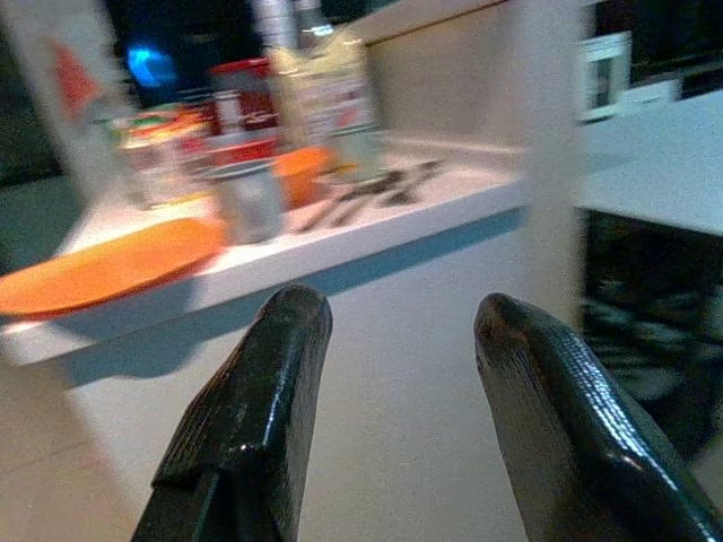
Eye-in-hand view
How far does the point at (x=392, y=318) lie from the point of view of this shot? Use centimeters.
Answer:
56.6 cm.
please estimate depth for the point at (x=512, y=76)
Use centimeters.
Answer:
Approximately 53.5 cm.
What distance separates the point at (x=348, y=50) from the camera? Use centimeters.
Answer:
Looks like 80.3 cm.
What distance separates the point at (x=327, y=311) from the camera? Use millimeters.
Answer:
Close to 98 mm.
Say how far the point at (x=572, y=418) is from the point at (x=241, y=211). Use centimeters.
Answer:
Looks like 45.5 cm.
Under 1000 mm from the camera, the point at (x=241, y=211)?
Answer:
yes
